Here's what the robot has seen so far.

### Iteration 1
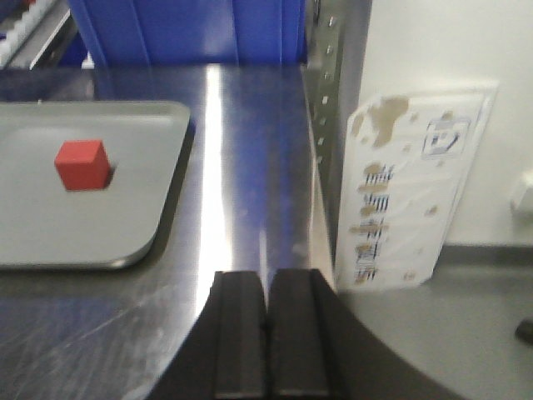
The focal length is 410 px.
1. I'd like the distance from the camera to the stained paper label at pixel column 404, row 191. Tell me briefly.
Roughly 95.6 centimeters.
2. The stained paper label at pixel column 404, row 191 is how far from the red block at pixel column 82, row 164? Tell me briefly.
Looks like 76.1 centimeters.
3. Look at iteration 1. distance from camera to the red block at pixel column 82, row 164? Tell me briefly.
I'd say 36.9 centimeters.
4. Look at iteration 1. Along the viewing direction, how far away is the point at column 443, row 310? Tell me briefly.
107.2 centimeters.

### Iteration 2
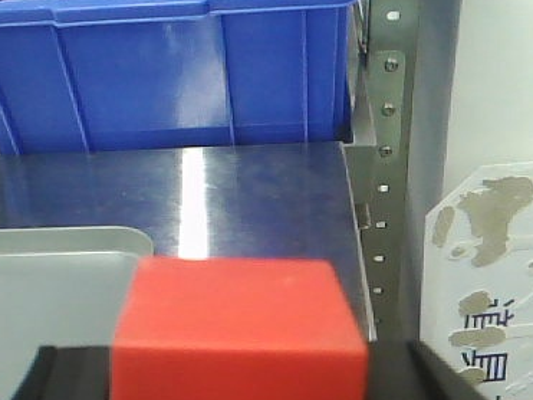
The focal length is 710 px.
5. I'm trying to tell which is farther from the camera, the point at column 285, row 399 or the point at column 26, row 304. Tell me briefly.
The point at column 26, row 304 lies farther out.
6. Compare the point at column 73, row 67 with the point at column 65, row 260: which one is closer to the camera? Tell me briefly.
It looks like the point at column 65, row 260 is nearer.
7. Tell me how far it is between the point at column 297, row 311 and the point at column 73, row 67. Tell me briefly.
Just about 52.3 centimeters.

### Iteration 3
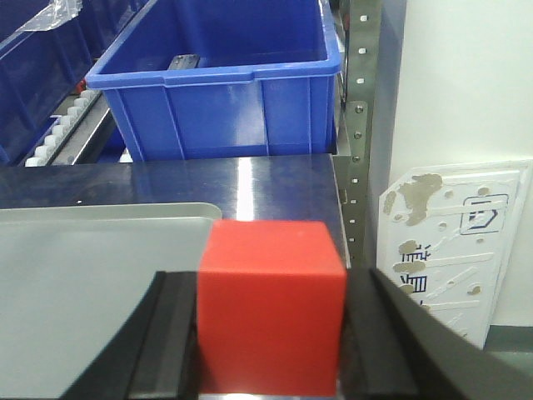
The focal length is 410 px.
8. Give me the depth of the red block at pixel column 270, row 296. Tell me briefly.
The depth is 8.7 centimeters.
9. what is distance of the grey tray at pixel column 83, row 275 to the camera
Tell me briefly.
Maybe 42.4 centimeters.
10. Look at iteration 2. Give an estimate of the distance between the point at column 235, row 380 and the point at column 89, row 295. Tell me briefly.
~38.1 centimeters
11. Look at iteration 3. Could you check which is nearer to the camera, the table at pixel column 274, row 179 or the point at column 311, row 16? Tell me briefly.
That's the table at pixel column 274, row 179.
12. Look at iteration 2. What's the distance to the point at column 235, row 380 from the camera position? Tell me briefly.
8.6 centimeters.
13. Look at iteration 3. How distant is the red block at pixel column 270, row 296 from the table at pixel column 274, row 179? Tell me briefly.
Close to 47.3 centimeters.
